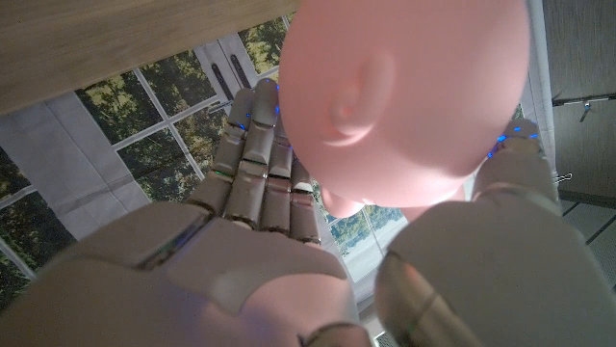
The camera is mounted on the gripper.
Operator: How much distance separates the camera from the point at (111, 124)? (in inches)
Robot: 17.2
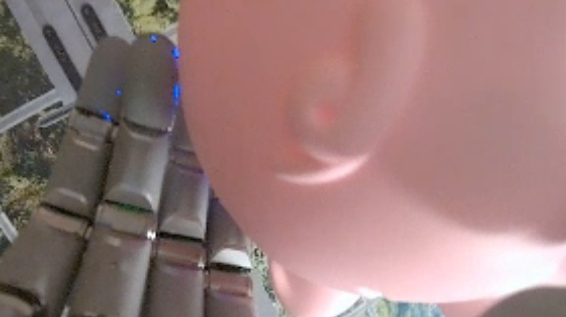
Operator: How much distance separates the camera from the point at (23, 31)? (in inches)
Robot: 18.9
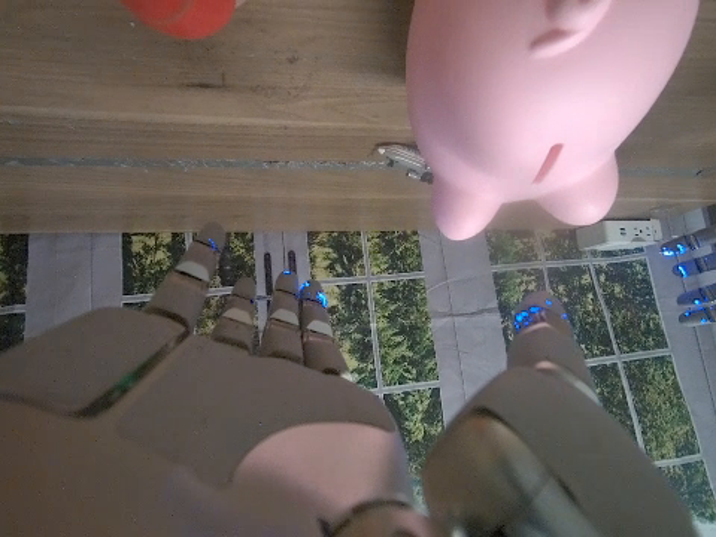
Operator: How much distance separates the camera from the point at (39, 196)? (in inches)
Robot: 16.1
